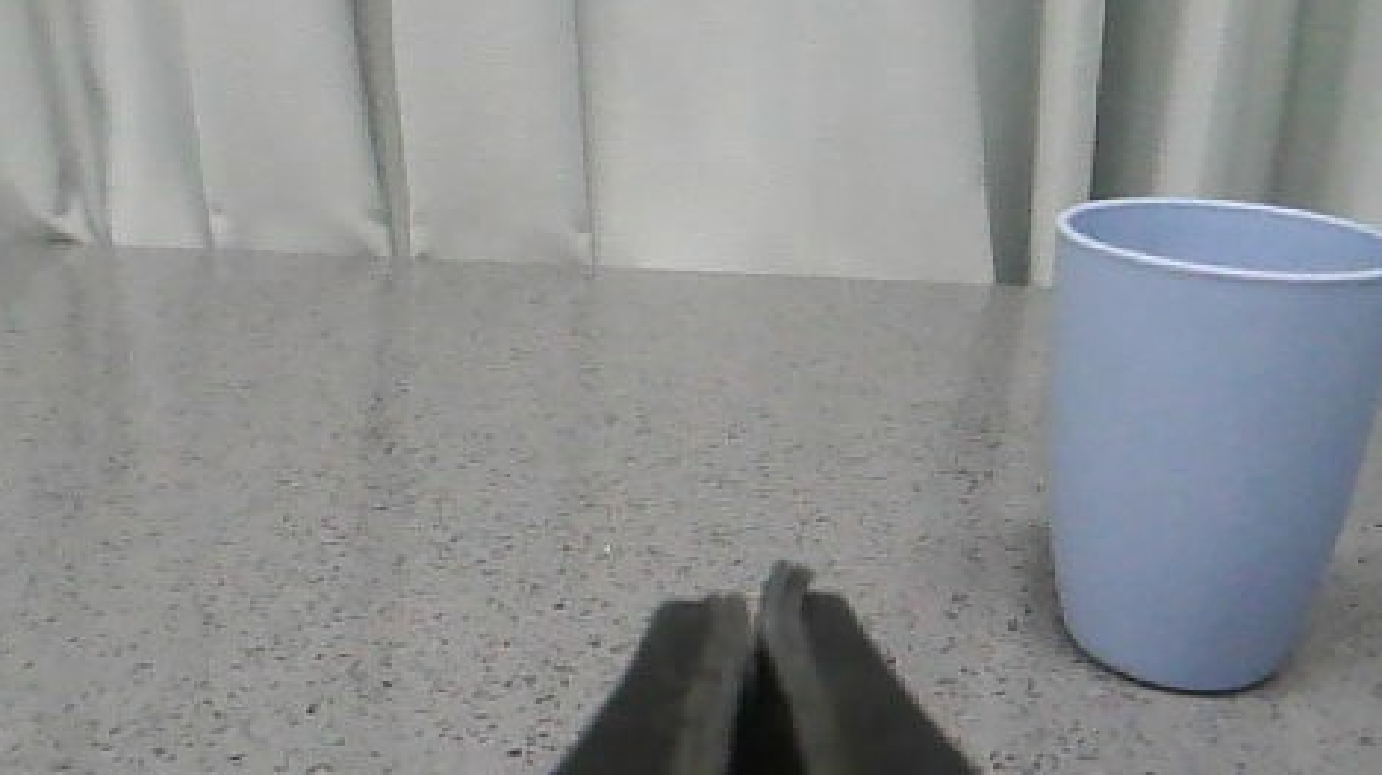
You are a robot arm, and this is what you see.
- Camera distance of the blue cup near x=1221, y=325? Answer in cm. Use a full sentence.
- From the viewpoint of this photo, the blue cup near x=1221, y=325 is 30.1 cm away.
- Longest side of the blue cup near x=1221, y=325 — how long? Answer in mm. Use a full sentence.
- The estimate for the length of the blue cup near x=1221, y=325 is 120 mm.
